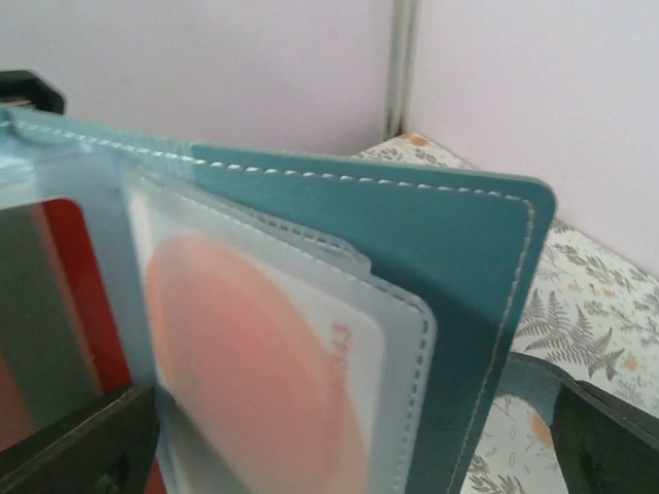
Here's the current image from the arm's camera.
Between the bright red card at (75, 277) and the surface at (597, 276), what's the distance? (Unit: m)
They're about 0.591 m apart.
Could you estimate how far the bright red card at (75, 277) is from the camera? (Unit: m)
I'd say 0.083 m.
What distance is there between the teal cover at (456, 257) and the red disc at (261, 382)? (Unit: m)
Somewhere around 0.041 m.
